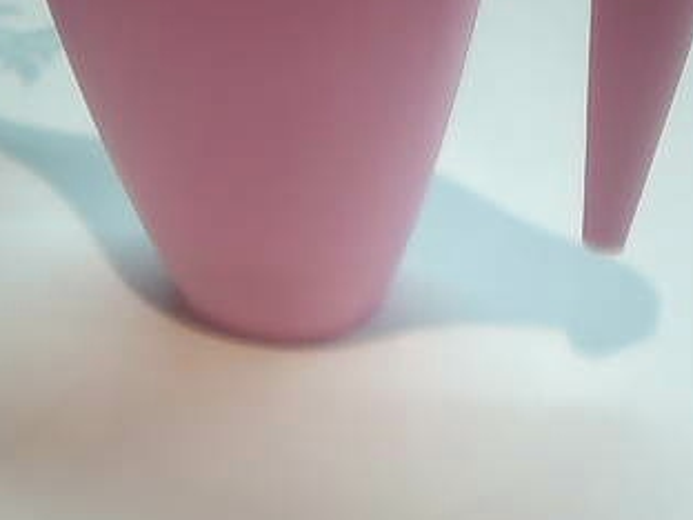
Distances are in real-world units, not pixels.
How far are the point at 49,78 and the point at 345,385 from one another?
30.0 centimetres

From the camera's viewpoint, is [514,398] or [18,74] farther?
[18,74]

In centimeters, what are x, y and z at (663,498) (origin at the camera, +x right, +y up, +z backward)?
(9.2, -7.0, -29.9)

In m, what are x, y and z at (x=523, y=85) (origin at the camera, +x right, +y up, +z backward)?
(0.091, 0.090, -0.525)

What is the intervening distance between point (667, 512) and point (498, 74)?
295 mm

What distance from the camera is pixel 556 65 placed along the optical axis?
1.776 feet

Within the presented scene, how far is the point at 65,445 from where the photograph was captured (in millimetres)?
324

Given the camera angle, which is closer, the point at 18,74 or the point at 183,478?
the point at 183,478

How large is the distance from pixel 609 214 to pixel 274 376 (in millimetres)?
124

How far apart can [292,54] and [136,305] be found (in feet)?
0.493

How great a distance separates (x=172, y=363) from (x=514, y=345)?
12.1cm

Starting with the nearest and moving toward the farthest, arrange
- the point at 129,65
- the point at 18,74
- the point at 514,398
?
the point at 129,65 < the point at 514,398 < the point at 18,74

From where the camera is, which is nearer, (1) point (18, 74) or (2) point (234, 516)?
(2) point (234, 516)

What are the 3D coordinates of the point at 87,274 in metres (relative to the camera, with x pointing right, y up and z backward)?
(-0.103, -0.006, -0.400)

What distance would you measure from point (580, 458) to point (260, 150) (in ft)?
0.446

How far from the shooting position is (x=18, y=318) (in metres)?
0.378

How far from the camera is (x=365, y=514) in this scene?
0.976 feet

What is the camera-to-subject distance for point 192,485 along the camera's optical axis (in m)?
0.308

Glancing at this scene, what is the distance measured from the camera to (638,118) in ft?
0.936

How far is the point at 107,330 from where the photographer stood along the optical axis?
372 millimetres

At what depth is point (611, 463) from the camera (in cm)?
31.1

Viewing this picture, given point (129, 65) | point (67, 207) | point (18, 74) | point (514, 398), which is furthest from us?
point (18, 74)

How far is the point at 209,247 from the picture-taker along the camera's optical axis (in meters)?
0.329
